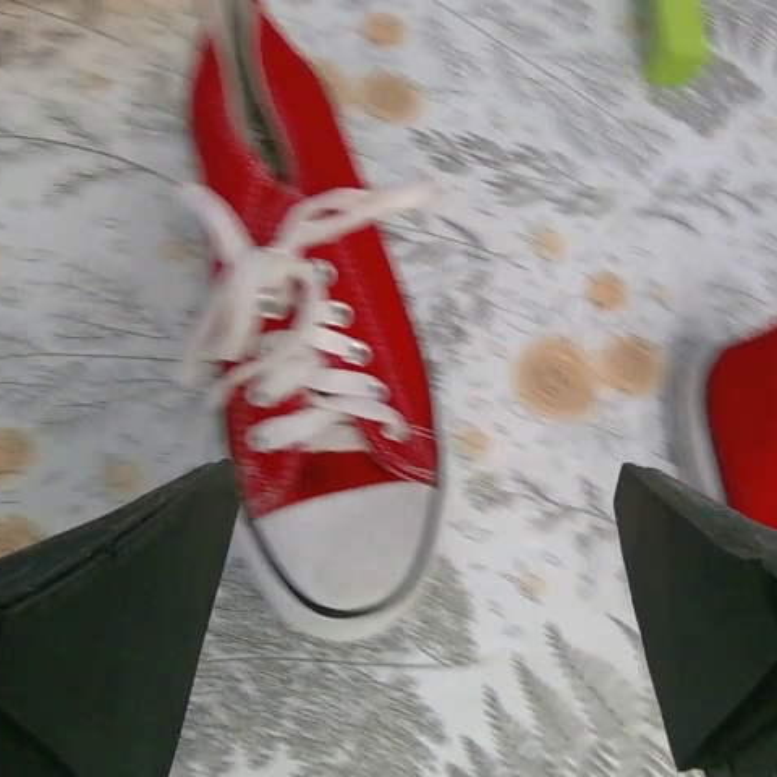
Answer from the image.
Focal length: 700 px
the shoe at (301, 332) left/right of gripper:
Left.
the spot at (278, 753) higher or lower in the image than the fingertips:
Lower.
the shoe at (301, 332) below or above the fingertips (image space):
Above.
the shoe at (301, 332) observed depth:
24.5 cm.
